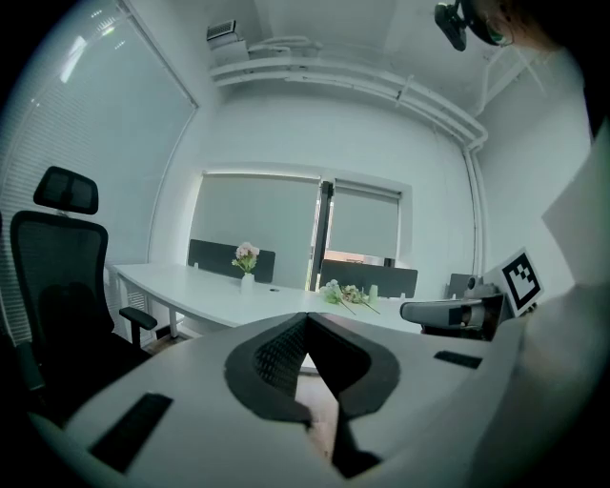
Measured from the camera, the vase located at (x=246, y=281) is 0.73 meters away.
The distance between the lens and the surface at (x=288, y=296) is 0.84 meters.
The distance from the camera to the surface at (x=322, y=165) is 1.11 meters.
